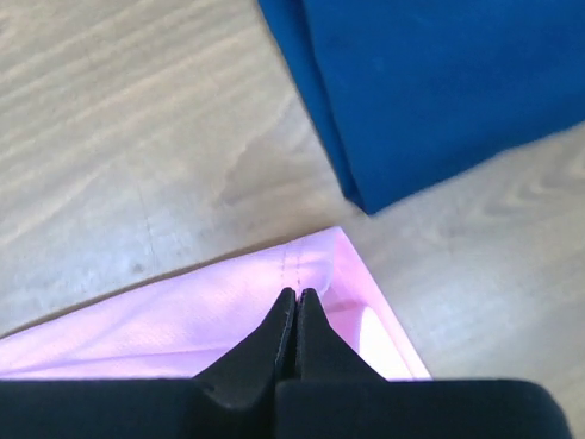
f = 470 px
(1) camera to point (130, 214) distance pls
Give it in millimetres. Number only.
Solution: 208
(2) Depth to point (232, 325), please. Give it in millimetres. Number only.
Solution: 209
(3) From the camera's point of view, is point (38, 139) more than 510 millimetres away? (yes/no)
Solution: No
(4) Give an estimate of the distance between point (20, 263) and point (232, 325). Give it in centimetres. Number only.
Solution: 9.7
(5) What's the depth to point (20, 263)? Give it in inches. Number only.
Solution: 8.3
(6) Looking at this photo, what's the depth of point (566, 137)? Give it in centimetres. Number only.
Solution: 20.4
